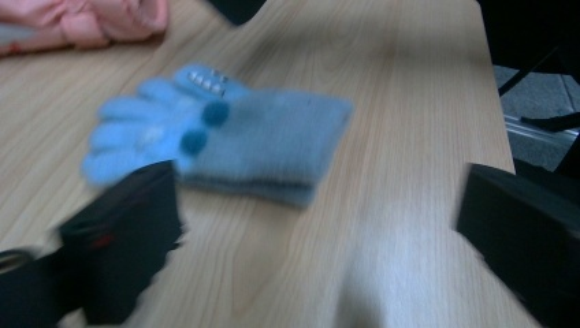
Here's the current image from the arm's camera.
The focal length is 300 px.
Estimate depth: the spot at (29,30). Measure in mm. 189 millimeters
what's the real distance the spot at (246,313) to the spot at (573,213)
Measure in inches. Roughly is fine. 4 inches
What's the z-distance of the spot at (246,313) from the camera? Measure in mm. 118 millimeters
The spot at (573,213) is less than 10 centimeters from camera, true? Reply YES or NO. YES
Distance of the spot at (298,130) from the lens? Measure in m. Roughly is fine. 0.16 meters
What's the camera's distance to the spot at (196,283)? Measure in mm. 124 millimeters
